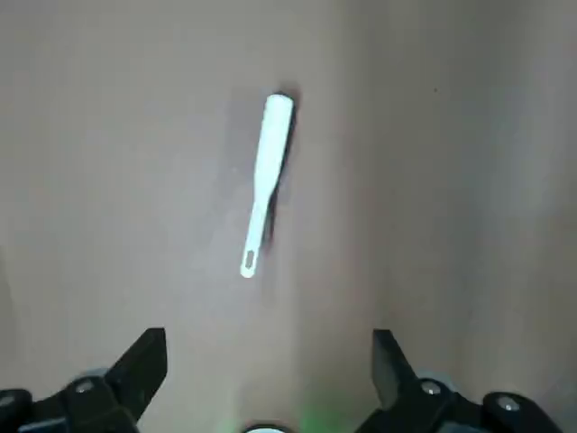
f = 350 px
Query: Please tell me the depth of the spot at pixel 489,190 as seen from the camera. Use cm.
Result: 58.5 cm
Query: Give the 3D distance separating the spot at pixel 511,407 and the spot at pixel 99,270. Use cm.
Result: 66.9 cm
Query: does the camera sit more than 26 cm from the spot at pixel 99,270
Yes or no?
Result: Yes
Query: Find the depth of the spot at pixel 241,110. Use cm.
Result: 56.1 cm
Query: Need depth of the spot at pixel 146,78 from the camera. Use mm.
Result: 551 mm
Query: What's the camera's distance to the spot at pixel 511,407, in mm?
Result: 89 mm
